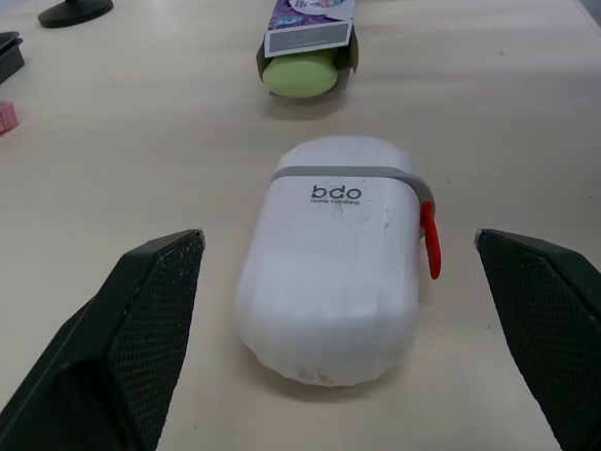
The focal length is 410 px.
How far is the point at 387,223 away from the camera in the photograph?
0.143m

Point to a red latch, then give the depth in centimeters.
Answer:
(430, 239), 15.8 centimeters

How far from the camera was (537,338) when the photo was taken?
3.05 inches

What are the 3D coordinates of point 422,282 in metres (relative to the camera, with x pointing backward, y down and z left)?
(-0.162, 0.022, -0.049)

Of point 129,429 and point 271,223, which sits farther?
point 271,223

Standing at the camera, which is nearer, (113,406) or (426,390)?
(113,406)

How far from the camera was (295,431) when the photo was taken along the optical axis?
0.418ft

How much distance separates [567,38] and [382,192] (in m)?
0.256

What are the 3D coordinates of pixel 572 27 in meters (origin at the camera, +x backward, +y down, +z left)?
(-0.309, -0.155, -0.213)

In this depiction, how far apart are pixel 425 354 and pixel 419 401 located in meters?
0.017

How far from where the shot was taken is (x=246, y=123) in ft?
0.879

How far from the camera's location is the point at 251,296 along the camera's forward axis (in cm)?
13.2

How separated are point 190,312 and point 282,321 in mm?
39

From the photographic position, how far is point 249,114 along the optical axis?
277 millimetres

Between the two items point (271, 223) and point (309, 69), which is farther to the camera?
point (309, 69)

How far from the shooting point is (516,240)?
0.281 ft

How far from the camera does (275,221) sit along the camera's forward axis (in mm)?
151

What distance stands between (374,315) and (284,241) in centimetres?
4.1
